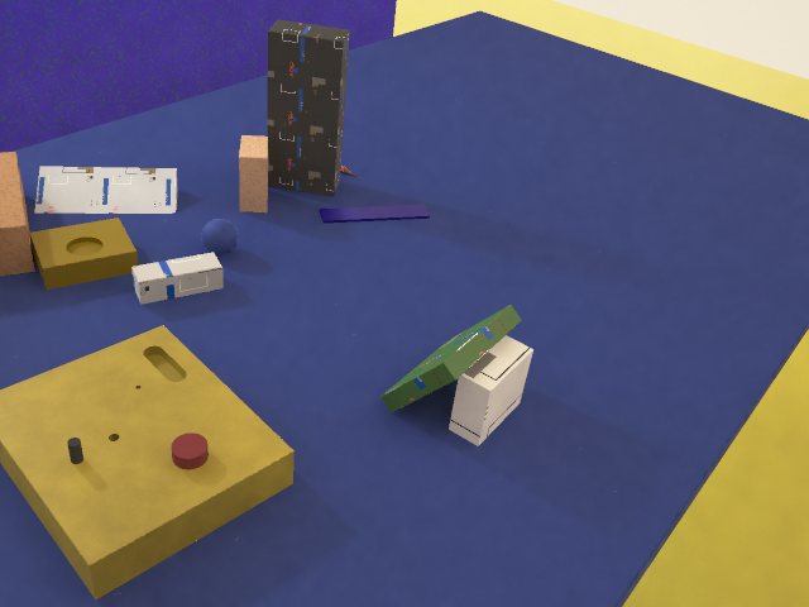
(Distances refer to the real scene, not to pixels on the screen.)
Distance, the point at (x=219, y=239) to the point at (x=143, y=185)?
About 0.164 m
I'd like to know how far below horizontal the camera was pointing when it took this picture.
About 36 deg
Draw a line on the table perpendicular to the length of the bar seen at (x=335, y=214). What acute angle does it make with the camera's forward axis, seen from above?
About 15 deg
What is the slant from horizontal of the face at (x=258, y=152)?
About 2 deg
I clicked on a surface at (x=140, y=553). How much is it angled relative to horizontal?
About 90 deg
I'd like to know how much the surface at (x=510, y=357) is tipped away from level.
About 0 deg
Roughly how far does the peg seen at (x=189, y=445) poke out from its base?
About 0.012 m
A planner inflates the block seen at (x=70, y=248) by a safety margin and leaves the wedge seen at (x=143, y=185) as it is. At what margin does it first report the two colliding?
About 0.053 m
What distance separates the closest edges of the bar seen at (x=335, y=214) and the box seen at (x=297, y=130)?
About 0.034 m
